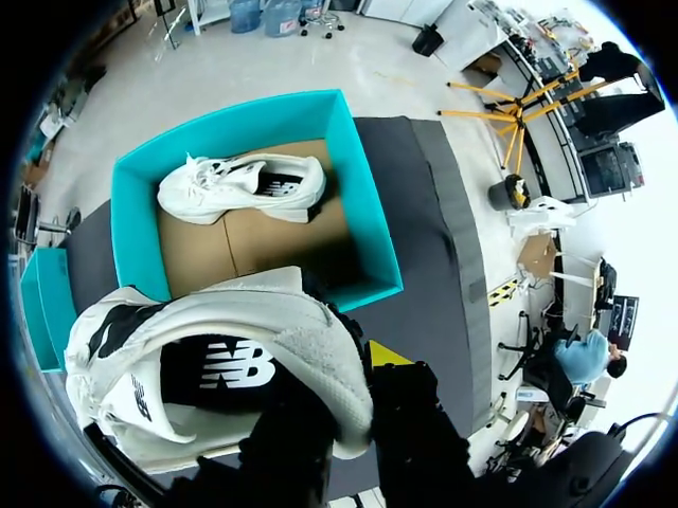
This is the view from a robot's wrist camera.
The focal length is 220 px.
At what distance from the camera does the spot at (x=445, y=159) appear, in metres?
about 0.463 m

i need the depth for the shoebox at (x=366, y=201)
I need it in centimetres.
about 28.8 cm

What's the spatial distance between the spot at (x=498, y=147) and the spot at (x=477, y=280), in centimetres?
about 187.3 cm

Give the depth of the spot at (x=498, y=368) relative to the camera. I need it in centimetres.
about 159.1 cm

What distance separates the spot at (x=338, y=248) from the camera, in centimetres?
about 38.5 cm

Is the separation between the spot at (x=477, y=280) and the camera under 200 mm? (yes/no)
no

